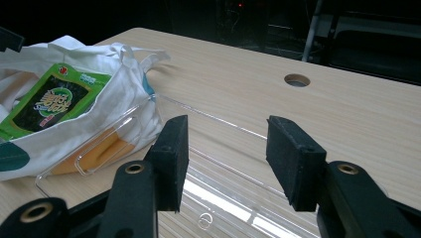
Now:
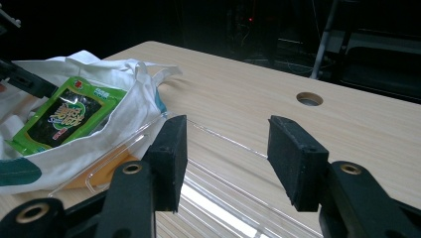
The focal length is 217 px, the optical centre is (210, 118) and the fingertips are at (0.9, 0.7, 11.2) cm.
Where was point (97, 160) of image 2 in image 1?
[85, 142]
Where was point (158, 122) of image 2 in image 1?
[147, 106]
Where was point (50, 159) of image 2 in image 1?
[37, 142]
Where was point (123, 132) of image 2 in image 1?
[111, 114]
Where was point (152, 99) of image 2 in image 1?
[139, 83]
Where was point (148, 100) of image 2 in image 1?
[135, 84]
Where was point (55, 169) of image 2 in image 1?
[43, 153]
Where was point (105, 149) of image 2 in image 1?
[93, 131]
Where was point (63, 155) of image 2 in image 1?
[50, 138]
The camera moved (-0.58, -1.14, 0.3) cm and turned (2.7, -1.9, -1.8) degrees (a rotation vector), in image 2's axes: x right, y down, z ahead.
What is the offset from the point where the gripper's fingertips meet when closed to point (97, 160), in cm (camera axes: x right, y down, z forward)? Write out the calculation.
Match in image 1: (85, 142)
Lens distortion: small
Without the rotation = (85, 142) rotated by (-2.7, 1.9, 1.8) degrees = (93, 148)
Shift in y = 148 - 160 = -12 px
Pixels from centre = 148 - 118 = 30 px
Depth = (focal length * move down - pixels from centre * move ahead) / shift = (217 * (-1.14) - 30 * 0.3) / (-12) = (-247.38 - 9) / (-12) = -256.38 / (-12) = 21.4 cm
Right of the camera = (x - centre x) * depth / focal length = (97 - 210) * 21.4 / 217 = -11.1 cm
Down from the camera = (y - centre y) * depth / focal length = (160 - 118) * 21.4 / 217 = 4.1 cm
Offset = (right, down, depth) - fingertips = (-11.1, 4.1, 21.4) - (0.9, 0.7, 11.2) = (-12.0, 3.4, 10.2) cm
Between the fingers? no
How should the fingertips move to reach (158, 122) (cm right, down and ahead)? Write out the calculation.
Match in image 1: (147, 106)
Lens distortion: small
Without the rotation = (147, 106) rotated by (-2.7, 1.9, 1.8) degrees = (155, 114)
Shift in y = 114 - 122 = -8 px, too small to triangulate
Estimated depth ≈ 29.4 cm
Right of the camera = (x - centre x) * depth / focal length = (158 - 210) * 29.4 / 217 = -7.0 cm
Down from the camera = (y - centre y) * depth / focal length = (122 - 118) * 29.4 / 217 = 0.5 cm
Offset = (right, down, depth) - fingertips = (-7.0, 0.5, 29.4) - (0.9, 0.7, 11.2) = (-7.9, -0.2, 18.2) cm
Between the fingers? no
